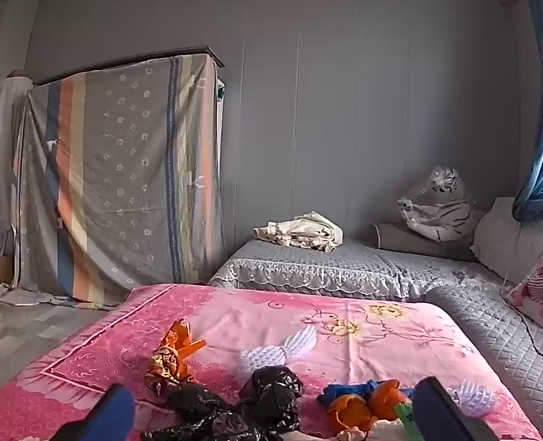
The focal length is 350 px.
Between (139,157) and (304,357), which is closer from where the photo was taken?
(304,357)

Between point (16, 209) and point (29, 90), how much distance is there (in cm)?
94.2

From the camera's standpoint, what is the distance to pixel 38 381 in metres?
0.350

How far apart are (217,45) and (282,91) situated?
2.105 ft

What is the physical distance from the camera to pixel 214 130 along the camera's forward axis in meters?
2.139

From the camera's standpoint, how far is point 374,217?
2405 millimetres

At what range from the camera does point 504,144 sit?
7.288 feet

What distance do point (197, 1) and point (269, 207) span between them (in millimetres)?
1833

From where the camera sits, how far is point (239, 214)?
8.289ft

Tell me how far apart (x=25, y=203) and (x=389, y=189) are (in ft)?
8.885

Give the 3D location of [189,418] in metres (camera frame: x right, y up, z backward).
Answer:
(-0.082, -0.189, -0.290)

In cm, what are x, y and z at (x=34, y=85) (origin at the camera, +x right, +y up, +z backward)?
(-191.8, 123.3, -221.3)

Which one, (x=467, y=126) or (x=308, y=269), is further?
(x=467, y=126)

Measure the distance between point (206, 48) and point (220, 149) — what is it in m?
0.793

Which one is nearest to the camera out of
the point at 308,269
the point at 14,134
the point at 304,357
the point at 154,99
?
the point at 304,357

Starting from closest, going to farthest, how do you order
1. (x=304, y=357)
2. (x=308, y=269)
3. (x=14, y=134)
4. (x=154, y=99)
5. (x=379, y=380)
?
(x=379, y=380), (x=304, y=357), (x=308, y=269), (x=154, y=99), (x=14, y=134)

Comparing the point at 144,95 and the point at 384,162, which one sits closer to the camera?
the point at 144,95

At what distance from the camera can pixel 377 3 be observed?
225.1cm

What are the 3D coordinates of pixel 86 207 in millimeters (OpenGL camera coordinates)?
(-1238, 135, -2107)

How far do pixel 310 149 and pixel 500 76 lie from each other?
1721 mm

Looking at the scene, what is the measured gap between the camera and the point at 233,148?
2.492 meters

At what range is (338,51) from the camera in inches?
91.84

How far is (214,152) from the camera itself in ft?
7.057
